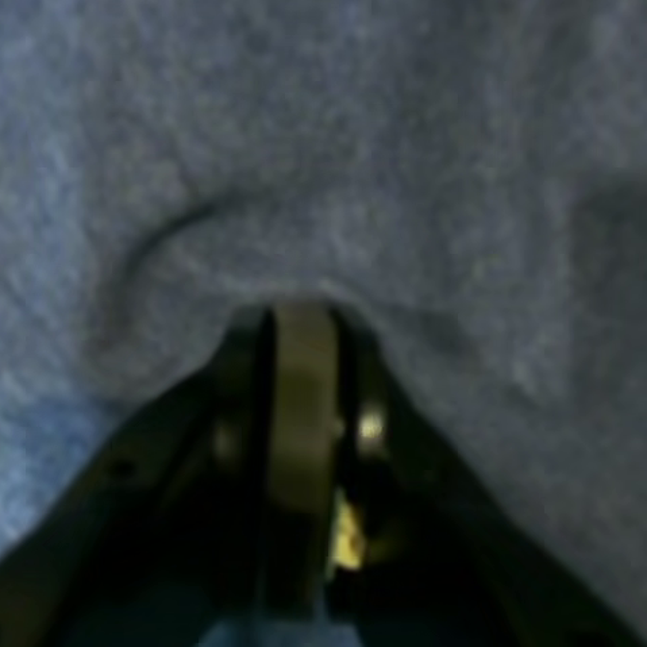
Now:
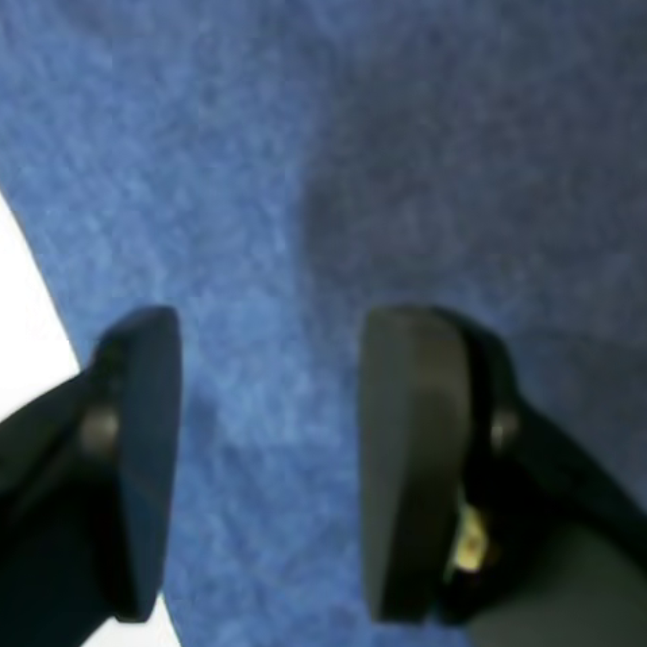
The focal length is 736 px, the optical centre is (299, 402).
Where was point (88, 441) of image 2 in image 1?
on the gripper
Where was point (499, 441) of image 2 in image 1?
on the gripper
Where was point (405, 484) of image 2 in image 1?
on the gripper
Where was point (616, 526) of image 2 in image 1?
on the gripper
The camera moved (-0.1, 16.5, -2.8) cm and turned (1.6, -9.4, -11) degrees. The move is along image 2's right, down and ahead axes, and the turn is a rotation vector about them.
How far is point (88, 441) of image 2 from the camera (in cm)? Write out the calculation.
In image 1: it moves with the camera, so can't triangulate
Estimated depth ≈ 8.7 cm
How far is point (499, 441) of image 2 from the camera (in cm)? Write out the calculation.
In image 1: it moves with the camera, so can't triangulate
Estimated depth ≈ 8.4 cm
